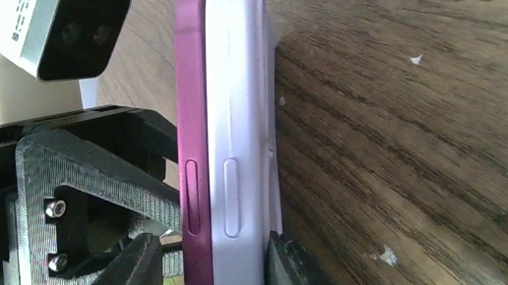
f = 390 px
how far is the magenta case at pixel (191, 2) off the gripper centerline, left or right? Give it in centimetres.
left: 0.6 centimetres
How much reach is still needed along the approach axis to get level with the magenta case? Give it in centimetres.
2.1 centimetres
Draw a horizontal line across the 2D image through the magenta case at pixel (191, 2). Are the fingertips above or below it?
below
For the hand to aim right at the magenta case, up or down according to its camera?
up
